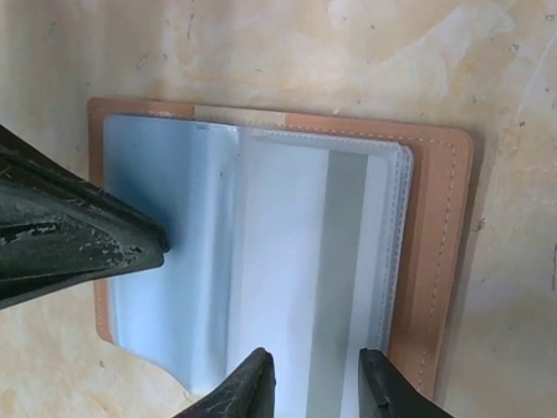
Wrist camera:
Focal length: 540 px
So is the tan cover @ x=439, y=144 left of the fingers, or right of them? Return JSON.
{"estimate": "right"}

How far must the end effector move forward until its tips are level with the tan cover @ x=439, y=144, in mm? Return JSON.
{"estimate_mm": 42}

